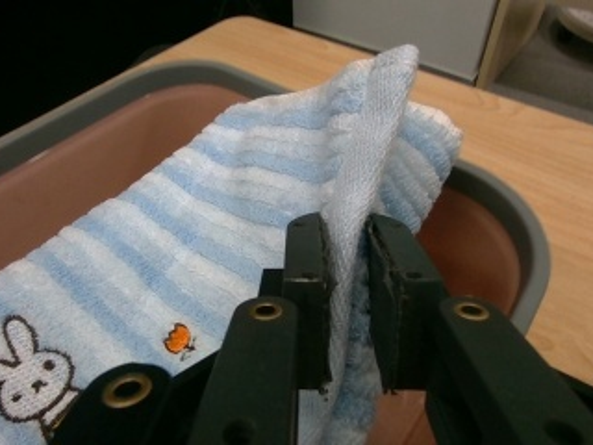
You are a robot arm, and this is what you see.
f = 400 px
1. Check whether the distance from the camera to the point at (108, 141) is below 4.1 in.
No.
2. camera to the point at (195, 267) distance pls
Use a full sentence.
The distance between the lens and the point at (195, 267) is 5.3 in.
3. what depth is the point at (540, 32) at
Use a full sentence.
Seen from the camera, the point at (540, 32) lies at a depth of 59.8 in.
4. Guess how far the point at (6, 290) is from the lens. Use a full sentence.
The distance between the lens and the point at (6, 290) is 4.3 in.
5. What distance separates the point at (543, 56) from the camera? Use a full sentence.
From the look of it, the point at (543, 56) is 55.5 in from the camera.
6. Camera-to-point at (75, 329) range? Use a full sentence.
From the lens, the point at (75, 329) is about 4.2 in away.
